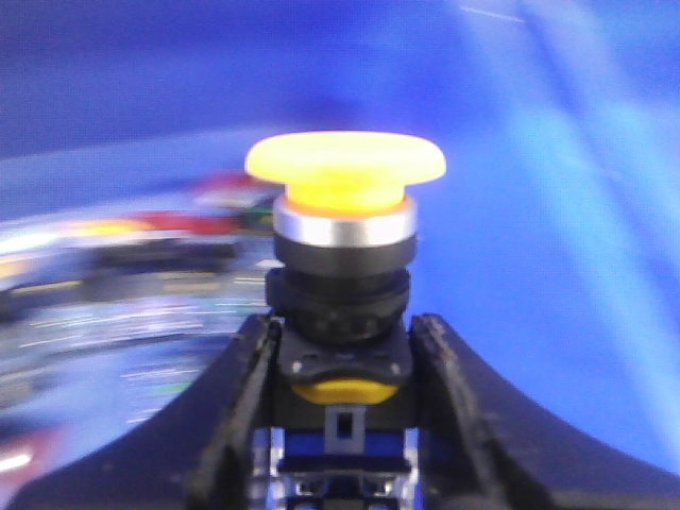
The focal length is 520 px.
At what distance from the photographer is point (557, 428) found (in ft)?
0.240

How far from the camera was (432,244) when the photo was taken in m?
0.299

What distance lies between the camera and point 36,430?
0.277 metres

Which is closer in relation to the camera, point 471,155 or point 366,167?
point 366,167

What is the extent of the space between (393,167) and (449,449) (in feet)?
0.157

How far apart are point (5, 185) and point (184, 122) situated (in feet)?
0.377

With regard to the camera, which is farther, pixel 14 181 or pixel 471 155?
pixel 14 181

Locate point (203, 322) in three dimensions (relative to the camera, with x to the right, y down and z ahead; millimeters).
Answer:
(-81, 53, 307)

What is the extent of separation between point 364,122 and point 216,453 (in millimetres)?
296

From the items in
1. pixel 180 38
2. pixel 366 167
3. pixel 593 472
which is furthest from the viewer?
pixel 180 38

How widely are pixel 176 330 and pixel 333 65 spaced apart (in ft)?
0.611

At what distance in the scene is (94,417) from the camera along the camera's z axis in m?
0.283

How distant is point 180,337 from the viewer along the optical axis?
302 mm

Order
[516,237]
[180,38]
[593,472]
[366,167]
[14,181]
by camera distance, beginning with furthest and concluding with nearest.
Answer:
[14,181]
[180,38]
[516,237]
[366,167]
[593,472]

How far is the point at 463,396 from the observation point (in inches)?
3.24

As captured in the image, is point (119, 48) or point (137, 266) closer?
point (119, 48)

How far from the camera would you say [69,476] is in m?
0.061

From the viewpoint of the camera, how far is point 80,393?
286mm

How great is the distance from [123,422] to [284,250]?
0.757ft

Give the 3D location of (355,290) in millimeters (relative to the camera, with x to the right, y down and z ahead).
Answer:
(3, 11, 100)

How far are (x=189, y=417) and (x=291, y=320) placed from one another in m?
0.035

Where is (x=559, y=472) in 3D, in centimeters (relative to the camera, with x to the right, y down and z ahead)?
(2.6, 2.8, 6.2)

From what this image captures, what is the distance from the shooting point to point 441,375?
0.090 m
